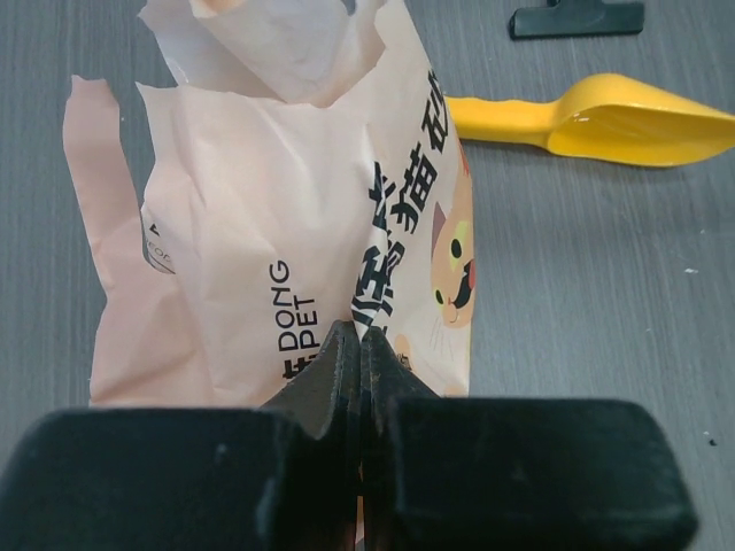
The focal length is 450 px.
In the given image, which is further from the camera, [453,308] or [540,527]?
[453,308]

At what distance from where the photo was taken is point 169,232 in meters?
0.141

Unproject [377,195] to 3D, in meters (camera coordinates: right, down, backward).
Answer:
(0.003, -0.025, -0.137)

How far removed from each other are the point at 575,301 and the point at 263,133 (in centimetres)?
26.4

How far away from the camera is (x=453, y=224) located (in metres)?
0.203

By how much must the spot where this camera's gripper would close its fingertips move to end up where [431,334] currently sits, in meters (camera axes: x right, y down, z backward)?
(0.030, 0.006, -0.046)

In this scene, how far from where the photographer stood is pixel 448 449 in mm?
32

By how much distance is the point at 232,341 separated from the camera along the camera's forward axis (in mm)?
146

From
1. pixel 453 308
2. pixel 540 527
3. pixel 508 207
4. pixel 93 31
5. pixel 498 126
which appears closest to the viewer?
pixel 540 527

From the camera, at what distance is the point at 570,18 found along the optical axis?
342 millimetres

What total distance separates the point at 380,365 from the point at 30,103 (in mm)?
404

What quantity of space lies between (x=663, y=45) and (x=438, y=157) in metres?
0.304

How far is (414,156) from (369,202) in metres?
0.028

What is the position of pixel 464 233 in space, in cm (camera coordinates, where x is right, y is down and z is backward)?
(4.6, -2.1, -21.5)

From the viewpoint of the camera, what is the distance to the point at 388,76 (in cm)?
13.8

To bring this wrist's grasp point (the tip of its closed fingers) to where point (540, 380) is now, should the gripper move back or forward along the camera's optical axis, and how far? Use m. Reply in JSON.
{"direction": "forward", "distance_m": 0.161}

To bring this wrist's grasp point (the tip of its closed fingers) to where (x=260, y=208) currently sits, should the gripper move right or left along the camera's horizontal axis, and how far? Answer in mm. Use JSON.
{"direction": "left", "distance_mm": 30}

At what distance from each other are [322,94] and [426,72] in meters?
0.036

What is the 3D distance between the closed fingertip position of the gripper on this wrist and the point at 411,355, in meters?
0.040

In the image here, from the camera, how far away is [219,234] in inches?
5.32

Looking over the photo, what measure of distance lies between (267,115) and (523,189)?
0.247 meters

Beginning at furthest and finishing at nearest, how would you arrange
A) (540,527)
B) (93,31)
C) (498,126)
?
(93,31), (498,126), (540,527)

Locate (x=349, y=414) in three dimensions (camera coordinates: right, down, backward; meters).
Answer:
(-0.003, 0.024, -0.078)

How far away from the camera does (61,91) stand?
0.357 m

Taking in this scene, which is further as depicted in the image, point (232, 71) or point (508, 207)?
point (508, 207)

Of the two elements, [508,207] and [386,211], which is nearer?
[386,211]

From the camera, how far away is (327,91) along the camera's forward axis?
0.478 feet
